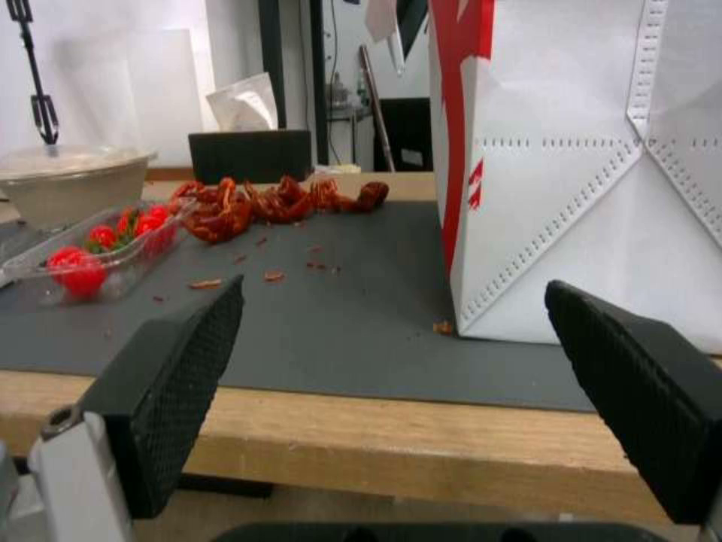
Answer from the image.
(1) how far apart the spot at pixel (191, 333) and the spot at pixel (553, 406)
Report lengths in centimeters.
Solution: about 16.5cm
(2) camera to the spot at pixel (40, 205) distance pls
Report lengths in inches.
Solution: about 18.2in
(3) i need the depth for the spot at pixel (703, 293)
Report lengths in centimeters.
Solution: about 19.8cm
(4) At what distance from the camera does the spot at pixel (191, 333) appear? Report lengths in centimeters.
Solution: about 8.6cm
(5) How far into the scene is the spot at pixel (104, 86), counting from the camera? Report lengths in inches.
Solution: about 32.5in
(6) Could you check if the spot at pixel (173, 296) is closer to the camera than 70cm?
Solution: yes
